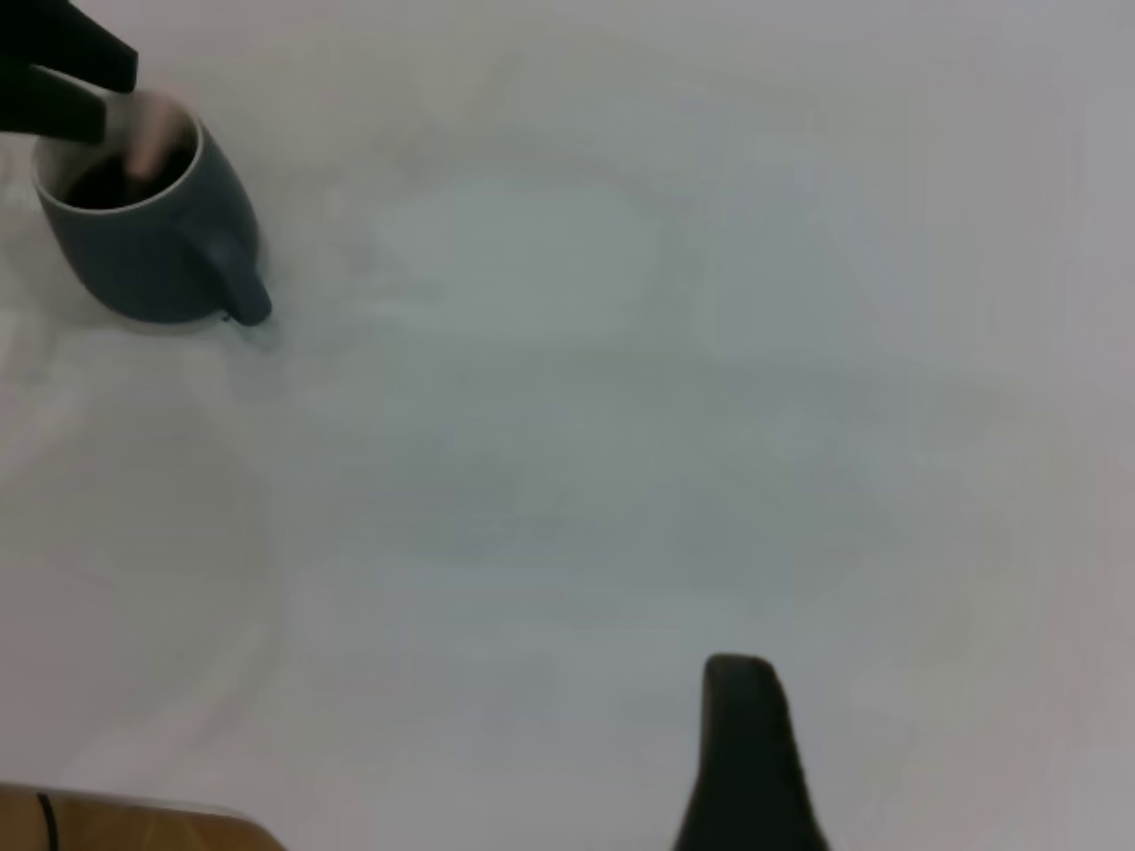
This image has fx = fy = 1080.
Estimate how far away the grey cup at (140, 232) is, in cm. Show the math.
Actual span ~ 9.3 cm
Edges: (73, 267), (239, 183)
Span in the image = sqrt((239 - 73)**2 + (267 - 183)**2) = 186 px
Depth = focal length * actual span / span in the image = 1080 * 9.3 / 186 = 54.0 cm
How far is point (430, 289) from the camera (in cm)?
60.1
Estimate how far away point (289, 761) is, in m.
0.473
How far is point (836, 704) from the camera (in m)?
0.491
